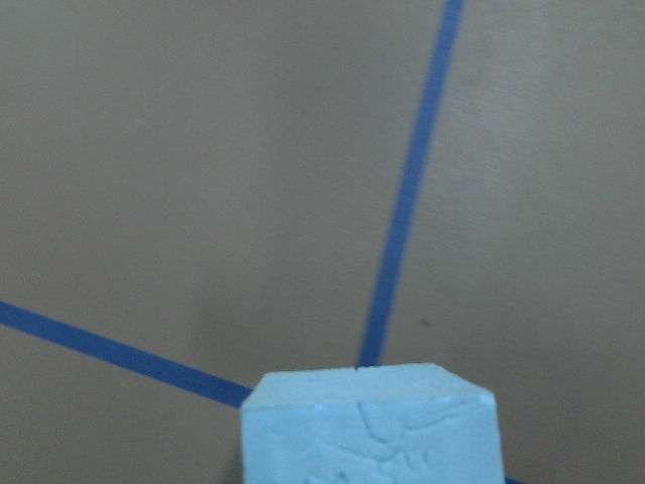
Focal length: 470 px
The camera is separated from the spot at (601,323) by 20.7 cm.
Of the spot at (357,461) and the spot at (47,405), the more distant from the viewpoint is the spot at (47,405).
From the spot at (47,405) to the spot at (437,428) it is 19.5 cm.
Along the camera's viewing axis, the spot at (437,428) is 9.6 cm out.
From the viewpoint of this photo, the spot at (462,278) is 21.5 cm away.
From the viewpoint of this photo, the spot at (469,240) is 21.9 cm away.
